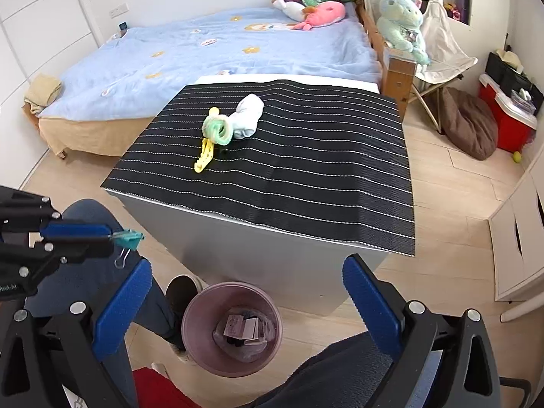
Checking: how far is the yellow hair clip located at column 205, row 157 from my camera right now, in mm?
301 millimeters

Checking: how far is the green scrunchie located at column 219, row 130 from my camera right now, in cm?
29.0 centimeters

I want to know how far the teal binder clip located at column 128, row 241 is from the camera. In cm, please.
16.4 centimeters

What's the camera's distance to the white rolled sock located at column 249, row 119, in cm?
30.3 centimeters

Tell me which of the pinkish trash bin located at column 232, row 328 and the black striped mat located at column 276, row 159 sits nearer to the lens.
the black striped mat

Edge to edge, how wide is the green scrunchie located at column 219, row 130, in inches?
1.5 inches

